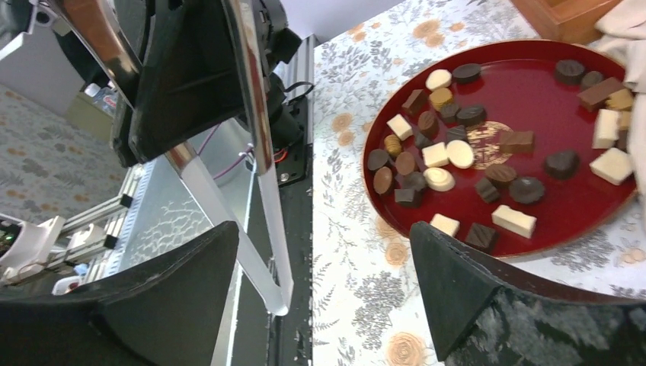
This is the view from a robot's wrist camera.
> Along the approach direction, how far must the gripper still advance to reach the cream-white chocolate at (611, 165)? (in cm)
Estimated 12.8 cm.
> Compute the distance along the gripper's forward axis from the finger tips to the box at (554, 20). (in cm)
31.3 cm forward.
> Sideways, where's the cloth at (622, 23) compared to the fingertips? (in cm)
32.5 cm to the right, approximately.
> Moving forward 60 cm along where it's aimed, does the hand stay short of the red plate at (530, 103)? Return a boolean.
False
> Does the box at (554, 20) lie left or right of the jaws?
Easy: right.
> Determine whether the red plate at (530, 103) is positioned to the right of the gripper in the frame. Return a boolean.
True
